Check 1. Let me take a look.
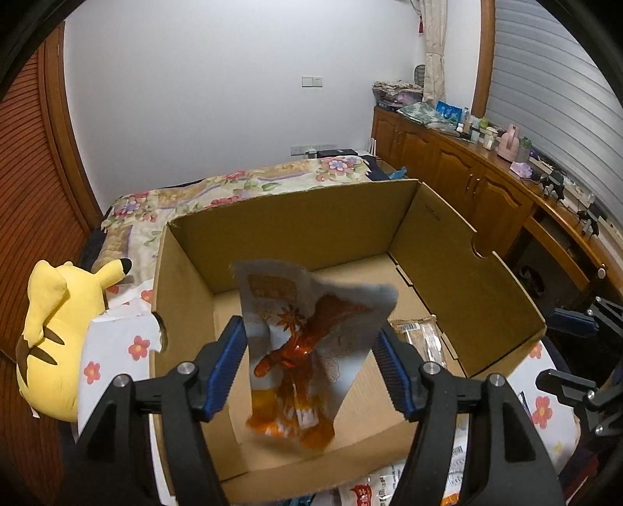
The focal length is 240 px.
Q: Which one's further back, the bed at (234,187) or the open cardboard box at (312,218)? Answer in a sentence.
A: I'd go with the bed.
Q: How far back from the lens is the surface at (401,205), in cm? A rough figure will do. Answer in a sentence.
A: I'd say 30 centimeters.
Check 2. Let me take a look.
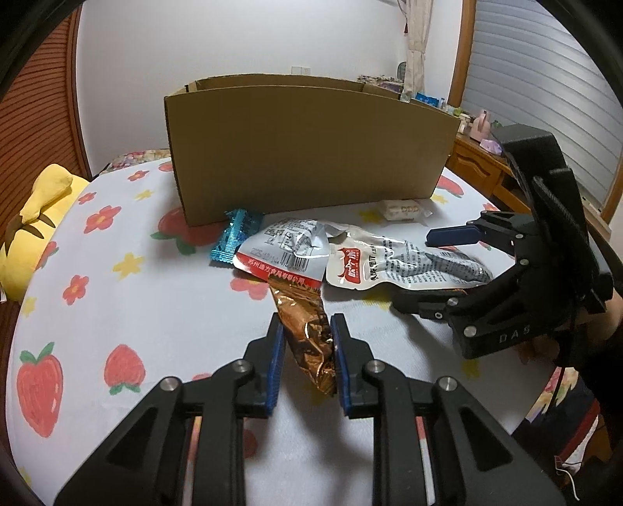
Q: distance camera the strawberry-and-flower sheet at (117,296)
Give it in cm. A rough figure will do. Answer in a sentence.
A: It's roughly 14 centimeters from the lens.
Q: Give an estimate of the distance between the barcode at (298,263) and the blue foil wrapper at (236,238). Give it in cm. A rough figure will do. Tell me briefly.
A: Roughly 5 centimeters in a straight line.
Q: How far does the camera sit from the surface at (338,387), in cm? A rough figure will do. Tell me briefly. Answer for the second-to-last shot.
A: 11 centimeters.
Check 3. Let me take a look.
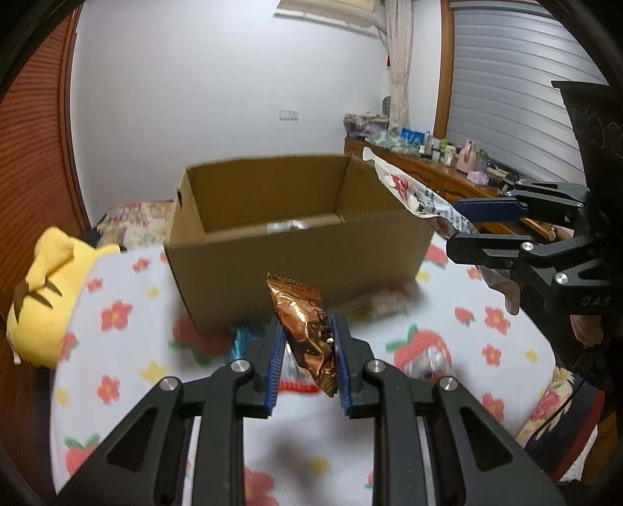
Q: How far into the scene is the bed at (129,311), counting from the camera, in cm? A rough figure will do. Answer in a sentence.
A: It's 24 centimeters away.
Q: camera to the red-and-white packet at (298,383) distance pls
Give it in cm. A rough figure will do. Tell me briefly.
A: 20 centimeters, roughly.
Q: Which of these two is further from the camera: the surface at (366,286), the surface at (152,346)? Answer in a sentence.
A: The surface at (366,286) is more distant.
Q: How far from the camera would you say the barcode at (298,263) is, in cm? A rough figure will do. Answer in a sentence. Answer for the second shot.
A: It's 17 centimeters away.
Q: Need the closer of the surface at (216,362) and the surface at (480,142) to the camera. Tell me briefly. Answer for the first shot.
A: Should be the surface at (216,362).
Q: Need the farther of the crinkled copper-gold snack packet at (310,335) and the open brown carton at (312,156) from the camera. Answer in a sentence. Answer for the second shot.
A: The open brown carton is further away.
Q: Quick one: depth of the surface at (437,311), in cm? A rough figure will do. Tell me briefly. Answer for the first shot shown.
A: Roughly 27 centimeters from the viewpoint.
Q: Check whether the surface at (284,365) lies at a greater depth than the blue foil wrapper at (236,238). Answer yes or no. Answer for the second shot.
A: No.
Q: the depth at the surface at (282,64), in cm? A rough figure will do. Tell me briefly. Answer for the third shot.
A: 151 centimeters.
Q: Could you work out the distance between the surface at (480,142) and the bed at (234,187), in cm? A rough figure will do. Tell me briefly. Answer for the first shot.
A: Roughly 161 centimeters.
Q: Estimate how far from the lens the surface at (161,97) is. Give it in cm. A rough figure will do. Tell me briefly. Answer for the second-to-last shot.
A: Maybe 129 centimeters.
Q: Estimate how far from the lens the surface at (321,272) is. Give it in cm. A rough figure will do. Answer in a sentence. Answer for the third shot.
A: The surface at (321,272) sits about 24 centimeters away.
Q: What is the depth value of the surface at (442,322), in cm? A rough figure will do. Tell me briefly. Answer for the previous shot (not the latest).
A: Approximately 16 centimeters.
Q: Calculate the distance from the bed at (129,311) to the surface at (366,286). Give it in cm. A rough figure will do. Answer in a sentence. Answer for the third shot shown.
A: My estimate is 31 centimeters.
